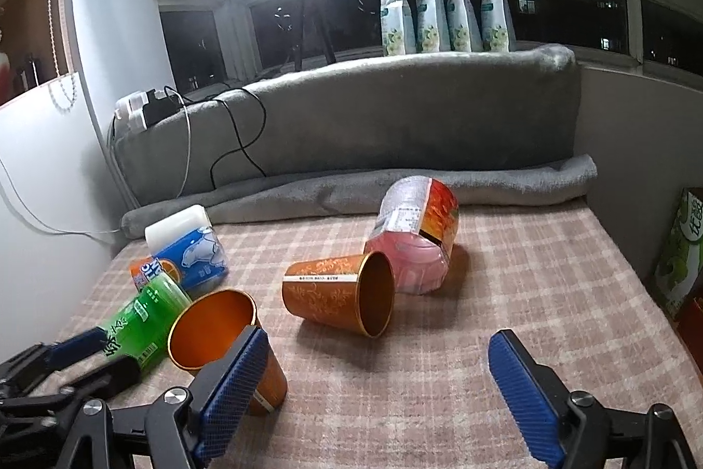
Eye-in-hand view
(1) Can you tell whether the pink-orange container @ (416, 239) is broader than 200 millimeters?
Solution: no
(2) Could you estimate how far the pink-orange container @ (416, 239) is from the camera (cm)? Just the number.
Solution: 26.0
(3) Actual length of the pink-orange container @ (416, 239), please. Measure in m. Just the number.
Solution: 0.111
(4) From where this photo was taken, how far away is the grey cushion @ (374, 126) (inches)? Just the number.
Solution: 16.6
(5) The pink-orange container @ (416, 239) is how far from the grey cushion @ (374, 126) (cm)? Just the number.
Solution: 23.1
